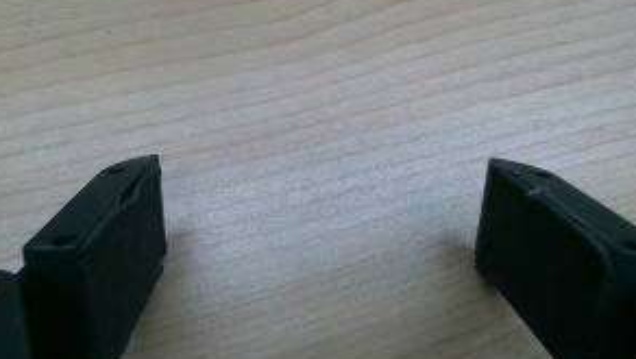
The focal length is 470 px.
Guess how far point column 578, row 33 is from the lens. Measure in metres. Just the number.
0.147
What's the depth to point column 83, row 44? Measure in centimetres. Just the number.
13.0
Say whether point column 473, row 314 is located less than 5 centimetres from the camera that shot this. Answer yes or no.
No
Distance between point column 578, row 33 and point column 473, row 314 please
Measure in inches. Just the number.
3.7
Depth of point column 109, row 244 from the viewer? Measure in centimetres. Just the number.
6.6
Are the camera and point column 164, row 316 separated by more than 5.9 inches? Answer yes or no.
No
